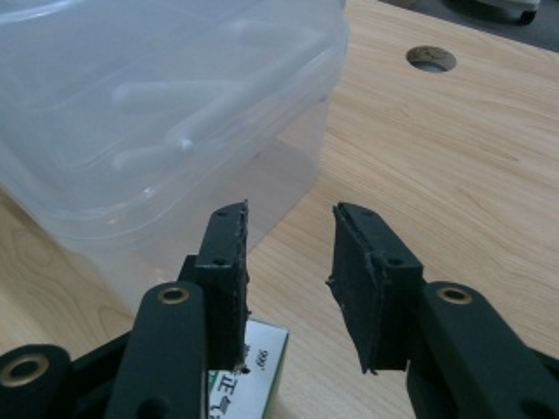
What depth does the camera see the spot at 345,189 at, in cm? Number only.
28.7
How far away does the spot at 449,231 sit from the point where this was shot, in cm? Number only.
26.5
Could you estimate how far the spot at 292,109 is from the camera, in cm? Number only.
18.8
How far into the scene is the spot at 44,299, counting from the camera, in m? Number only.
0.227
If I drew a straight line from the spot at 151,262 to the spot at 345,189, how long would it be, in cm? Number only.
15.7
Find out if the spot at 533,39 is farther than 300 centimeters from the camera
no
